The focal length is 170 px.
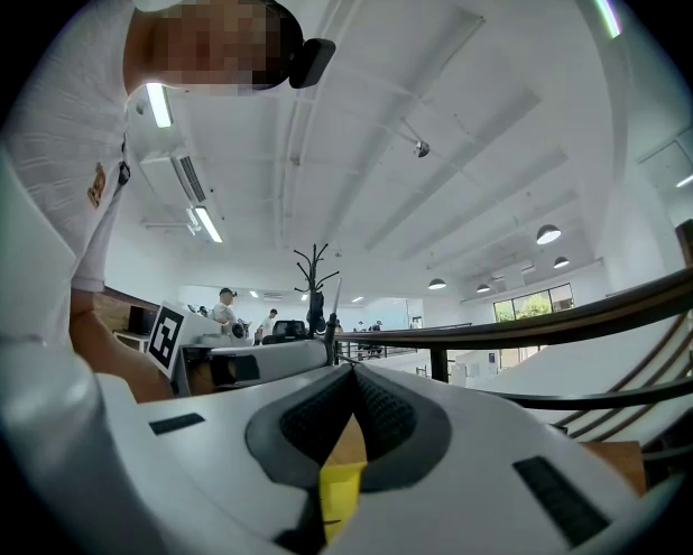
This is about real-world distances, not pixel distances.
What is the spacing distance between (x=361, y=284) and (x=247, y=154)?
4953 millimetres

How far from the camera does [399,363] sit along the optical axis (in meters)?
5.374

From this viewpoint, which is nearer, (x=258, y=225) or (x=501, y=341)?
(x=501, y=341)

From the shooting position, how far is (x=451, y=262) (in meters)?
6.320

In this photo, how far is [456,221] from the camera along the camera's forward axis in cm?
441.1

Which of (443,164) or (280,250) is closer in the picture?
(443,164)

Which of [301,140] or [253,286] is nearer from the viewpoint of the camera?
[301,140]

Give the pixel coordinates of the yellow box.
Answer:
(340, 495)

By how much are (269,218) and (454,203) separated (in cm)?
486.1

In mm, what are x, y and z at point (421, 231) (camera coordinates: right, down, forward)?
(2384, -1482, 5039)

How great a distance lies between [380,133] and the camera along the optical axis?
2.345 m

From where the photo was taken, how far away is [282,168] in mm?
2661

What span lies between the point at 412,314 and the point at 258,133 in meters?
7.160

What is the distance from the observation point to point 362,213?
14.358 ft

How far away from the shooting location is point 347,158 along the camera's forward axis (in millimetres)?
2829

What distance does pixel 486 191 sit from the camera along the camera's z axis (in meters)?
3.151

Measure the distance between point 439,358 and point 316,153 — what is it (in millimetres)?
3467

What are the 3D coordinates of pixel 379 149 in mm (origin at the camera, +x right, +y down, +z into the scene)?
(577, -2289, 2568)
